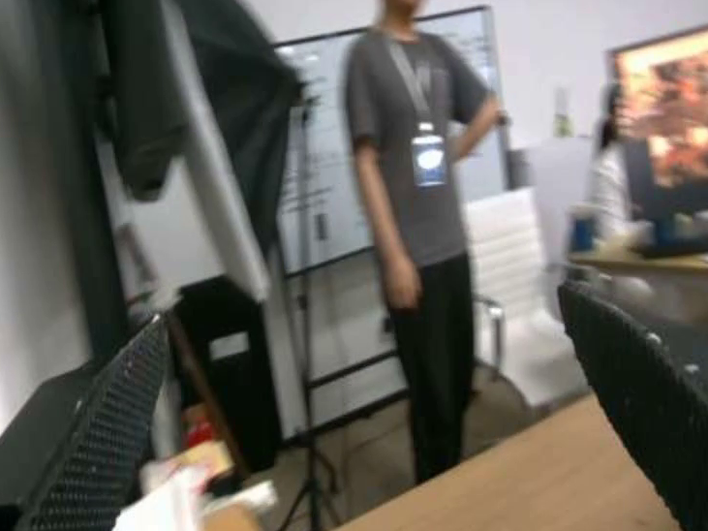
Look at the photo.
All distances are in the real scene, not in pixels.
Operator: What is the distance between point <608, 449> and point <279, 299>, measured point to point?
Robot: 6.7 feet
Operator: Looking at this photo, what's the depth of point <320, 11>?
Robot: 8.4 feet
Operator: Estimate how far from the lens point <570, 461> is.
Robot: 2.0 feet
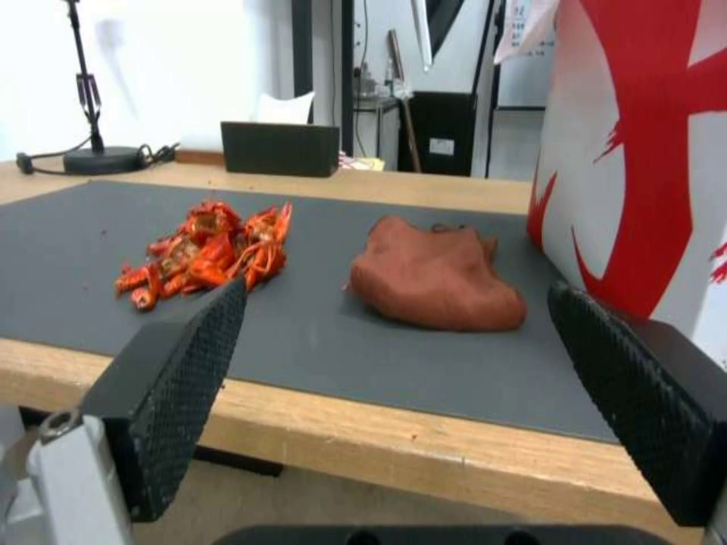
Operator: What is the distance between point <592, 114> and point <443, 373>, measured point to point?
Robot: 0.6 feet
Operator: Looking at this photo, what's the depth of point <583, 38>?
Robot: 1.0 feet
Operator: Estimate how far from the lens point <467, 327> is.
Robot: 1.0 feet
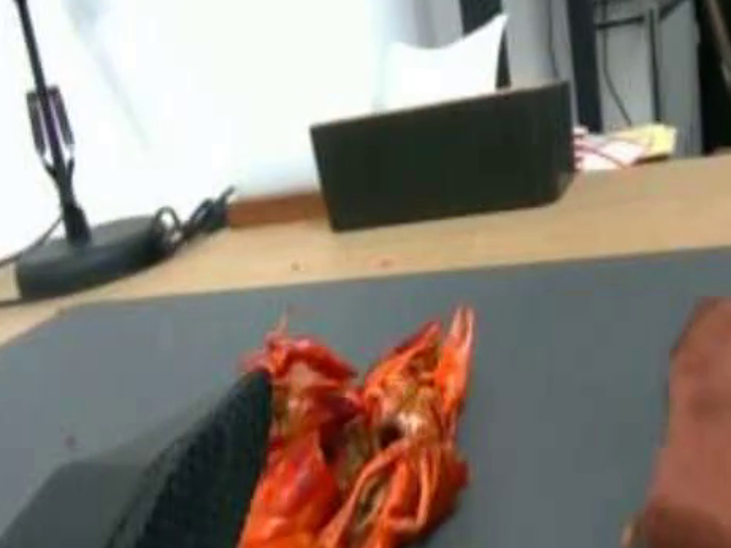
Operator: What is the distance between point <728, 469> and point <370, 453>, measured point to point?
Robot: 0.5 feet
Operator: Looking at this photo, what's the depth of point <728, 469>?
Robot: 0.7 feet
Operator: Estimate how far from the lens point <576, 330> is.
Robot: 1.4 feet
